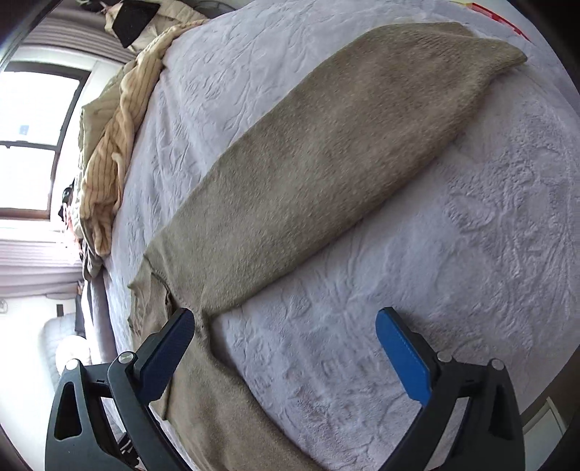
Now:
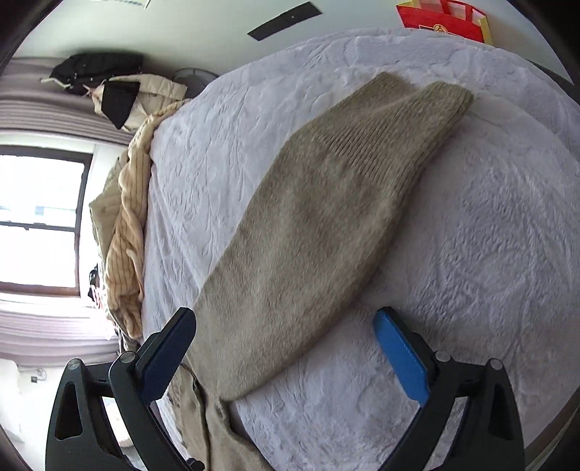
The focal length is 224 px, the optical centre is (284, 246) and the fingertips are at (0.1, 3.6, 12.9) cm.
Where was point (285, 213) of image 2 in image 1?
[365, 76]
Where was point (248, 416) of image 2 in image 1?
[240, 335]
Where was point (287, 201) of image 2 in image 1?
[368, 68]
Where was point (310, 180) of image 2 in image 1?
[395, 57]
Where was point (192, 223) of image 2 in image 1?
[216, 101]
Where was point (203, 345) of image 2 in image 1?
[195, 239]
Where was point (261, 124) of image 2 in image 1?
[336, 19]
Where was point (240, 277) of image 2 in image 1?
[283, 137]
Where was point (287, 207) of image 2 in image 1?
[368, 72]
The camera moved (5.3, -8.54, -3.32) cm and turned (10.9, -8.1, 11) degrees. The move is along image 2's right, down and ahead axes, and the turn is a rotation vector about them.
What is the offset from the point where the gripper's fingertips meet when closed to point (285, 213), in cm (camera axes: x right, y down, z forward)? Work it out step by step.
In image 1: (365, 76)
Lens distortion: too large to triangulate
Depth by eye ~ 15.5 cm
Right of the camera = (x - centre x) * depth / focal length = (285 - 284) * 15.5 / 224 = 0.1 cm
Down from the camera = (y - centre y) * depth / focal length = (213 - 246) * 15.5 / 224 = -2.3 cm
Offset = (right, down, depth) - fingertips = (0.1, -2.3, 15.5) - (0.1, 3.6, 12.9) = (0.0, -5.9, 2.6) cm
Between the fingers? no
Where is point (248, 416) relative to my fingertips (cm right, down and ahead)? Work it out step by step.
In image 1: (240, 335)
Lens distortion: too large to triangulate
Depth by eye ~ 21.7 cm
Right of the camera ~ -4.5 cm
Down from the camera ~ 21.2 cm
Offset = (right, down, depth) - fingertips = (-4.5, 21.2, 21.7) - (0.1, 3.6, 12.9) = (-4.6, 17.6, 8.8) cm
Between the fingers? no
